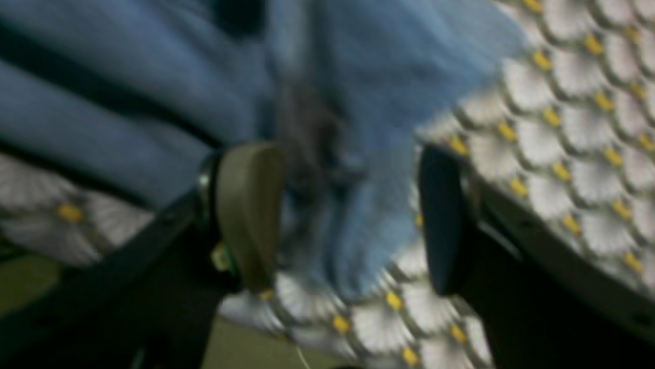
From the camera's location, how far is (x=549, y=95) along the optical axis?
17.1 cm

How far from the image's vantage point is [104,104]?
13.9 cm

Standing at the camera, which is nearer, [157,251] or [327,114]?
[157,251]

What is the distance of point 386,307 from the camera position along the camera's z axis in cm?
16.2

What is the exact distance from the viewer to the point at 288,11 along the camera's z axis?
130 mm

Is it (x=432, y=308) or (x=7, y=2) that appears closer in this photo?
(x=7, y=2)

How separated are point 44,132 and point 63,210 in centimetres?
2.9

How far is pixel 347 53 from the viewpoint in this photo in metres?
0.13

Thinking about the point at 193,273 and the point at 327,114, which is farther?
the point at 327,114

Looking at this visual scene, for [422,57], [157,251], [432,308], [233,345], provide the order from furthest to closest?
[233,345]
[432,308]
[422,57]
[157,251]

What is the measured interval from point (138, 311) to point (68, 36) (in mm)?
115

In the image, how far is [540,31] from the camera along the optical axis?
0.17 meters

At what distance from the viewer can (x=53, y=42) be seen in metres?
0.13

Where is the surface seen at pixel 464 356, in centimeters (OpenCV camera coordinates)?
(6.7, 8.4, 16.7)

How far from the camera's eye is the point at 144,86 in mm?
136

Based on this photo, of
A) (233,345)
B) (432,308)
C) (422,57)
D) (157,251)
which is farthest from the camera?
(233,345)

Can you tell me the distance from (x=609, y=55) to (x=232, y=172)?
0.659ft

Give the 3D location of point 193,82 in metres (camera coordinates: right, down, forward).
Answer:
(-0.049, -0.037, 0.136)

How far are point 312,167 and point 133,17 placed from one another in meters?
0.08

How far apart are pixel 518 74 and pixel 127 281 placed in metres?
0.18

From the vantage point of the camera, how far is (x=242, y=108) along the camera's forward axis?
5.49 inches

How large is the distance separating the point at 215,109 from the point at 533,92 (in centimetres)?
14.7

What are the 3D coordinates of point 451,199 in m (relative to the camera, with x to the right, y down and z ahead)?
(0.031, 0.004, 0.087)
